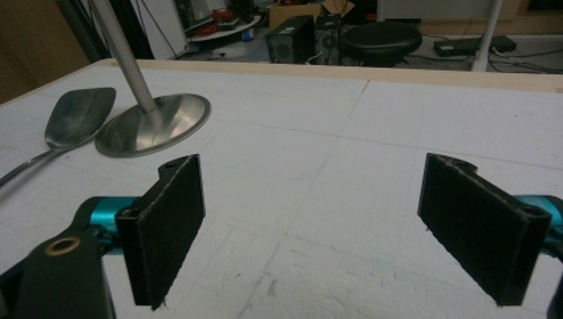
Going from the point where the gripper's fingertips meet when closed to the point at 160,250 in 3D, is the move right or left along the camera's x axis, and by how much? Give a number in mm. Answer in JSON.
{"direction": "left", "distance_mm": 40}

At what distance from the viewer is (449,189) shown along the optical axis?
0.087 metres

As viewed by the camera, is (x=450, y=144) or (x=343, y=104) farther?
(x=343, y=104)

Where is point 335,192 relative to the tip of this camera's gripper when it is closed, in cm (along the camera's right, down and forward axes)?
(3.4, 2.0, 11.7)

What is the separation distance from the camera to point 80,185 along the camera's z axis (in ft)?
0.955

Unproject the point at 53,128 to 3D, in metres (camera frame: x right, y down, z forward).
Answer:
(-0.283, -0.038, 0.356)

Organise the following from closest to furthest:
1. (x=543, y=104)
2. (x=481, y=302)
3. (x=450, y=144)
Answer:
(x=481, y=302), (x=450, y=144), (x=543, y=104)

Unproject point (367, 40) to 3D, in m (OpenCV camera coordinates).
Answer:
(0.318, -0.439, 1.066)

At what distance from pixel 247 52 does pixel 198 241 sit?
2335 mm

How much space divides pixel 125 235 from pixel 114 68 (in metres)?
0.643

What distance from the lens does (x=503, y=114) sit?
27.2cm

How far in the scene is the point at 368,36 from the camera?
1.097 m

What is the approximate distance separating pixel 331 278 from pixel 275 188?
0.091 meters

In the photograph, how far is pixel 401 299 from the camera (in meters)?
0.159

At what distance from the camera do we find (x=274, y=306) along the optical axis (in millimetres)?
167

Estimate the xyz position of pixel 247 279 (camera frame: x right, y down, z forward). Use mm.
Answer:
(-21, 77, 183)

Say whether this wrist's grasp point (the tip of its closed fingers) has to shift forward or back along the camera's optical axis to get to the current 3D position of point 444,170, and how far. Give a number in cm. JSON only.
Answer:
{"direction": "back", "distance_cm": 2.4}

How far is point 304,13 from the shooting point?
2.323 m

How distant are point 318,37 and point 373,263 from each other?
1.652 m

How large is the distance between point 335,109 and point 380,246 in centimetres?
18.0

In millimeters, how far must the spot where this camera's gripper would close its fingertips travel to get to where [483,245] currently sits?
60

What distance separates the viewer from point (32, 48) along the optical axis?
1.306 metres

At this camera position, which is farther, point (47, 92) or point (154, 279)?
point (47, 92)

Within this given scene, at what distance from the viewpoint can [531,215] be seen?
63 millimetres

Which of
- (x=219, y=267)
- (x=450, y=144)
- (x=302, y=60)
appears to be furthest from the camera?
(x=302, y=60)

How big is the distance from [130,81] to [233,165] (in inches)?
6.63

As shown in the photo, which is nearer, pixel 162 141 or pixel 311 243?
pixel 311 243
